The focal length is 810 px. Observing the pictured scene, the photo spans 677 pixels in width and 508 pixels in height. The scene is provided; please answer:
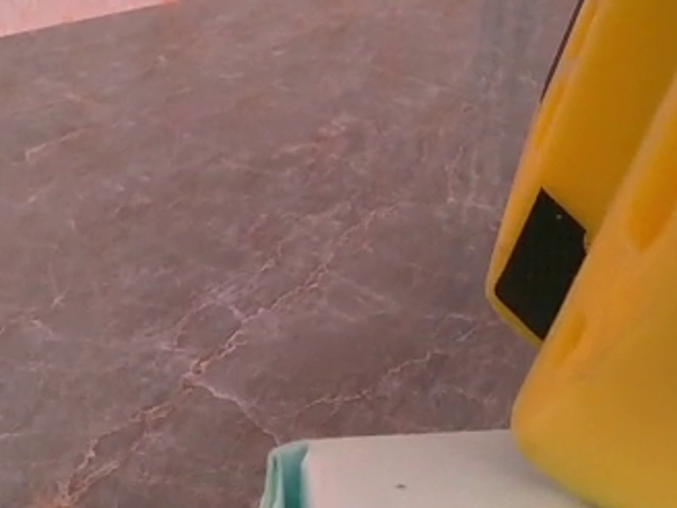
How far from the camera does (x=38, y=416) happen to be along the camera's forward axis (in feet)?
0.715

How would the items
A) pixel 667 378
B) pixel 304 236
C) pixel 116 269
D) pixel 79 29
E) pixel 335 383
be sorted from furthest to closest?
pixel 79 29, pixel 304 236, pixel 116 269, pixel 335 383, pixel 667 378

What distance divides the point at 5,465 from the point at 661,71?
0.177 m

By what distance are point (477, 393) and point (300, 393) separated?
52mm

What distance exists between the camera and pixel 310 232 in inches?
12.15

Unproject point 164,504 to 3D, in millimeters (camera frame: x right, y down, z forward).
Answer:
(-43, 62, 195)

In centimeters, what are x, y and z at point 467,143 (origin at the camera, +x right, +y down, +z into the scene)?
(5.9, -5.0, 38.2)

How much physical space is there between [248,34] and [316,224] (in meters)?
0.226

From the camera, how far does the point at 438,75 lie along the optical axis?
457mm

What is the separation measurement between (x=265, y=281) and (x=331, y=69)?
0.208 meters

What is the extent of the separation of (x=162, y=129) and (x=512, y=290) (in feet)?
0.963

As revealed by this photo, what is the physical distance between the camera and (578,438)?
0.063 metres

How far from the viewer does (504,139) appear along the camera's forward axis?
389 millimetres

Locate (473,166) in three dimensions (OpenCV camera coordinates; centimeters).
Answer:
(5.9, -3.8, 36.4)

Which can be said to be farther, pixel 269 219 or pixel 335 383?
pixel 269 219

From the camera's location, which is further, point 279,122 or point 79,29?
point 79,29

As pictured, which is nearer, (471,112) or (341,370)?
(341,370)

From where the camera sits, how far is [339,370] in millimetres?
242

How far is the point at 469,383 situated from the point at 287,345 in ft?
0.185

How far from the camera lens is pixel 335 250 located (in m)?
0.299

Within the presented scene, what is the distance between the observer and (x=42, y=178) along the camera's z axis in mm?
335

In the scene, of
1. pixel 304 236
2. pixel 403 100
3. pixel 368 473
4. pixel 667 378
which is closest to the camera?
pixel 667 378

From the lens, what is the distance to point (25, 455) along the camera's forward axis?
20.6cm
